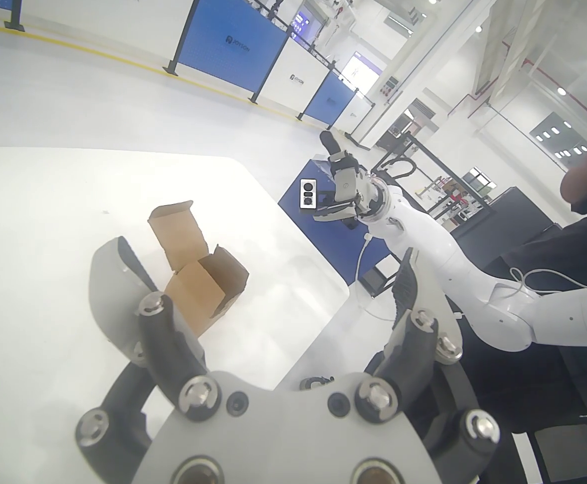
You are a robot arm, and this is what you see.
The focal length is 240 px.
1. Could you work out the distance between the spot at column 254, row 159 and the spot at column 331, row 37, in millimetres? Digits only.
4978
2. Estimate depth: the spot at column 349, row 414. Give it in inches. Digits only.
2.2
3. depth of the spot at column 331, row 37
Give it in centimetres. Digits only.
534.0
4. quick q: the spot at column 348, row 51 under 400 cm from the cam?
No.
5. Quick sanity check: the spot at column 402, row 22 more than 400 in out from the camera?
No.
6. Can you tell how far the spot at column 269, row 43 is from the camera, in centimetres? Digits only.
315.0
